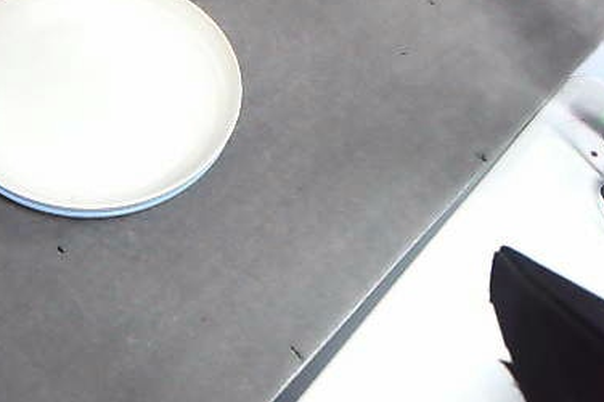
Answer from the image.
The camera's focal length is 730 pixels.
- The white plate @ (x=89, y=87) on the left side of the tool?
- yes
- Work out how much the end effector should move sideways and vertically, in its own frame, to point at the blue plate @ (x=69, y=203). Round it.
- 10 cm to the left; 16 cm down
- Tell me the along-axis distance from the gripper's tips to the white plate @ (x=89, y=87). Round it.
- 38 cm
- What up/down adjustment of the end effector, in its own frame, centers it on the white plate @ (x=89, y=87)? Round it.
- 10 cm down
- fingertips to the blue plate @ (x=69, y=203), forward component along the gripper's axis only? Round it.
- 31 cm
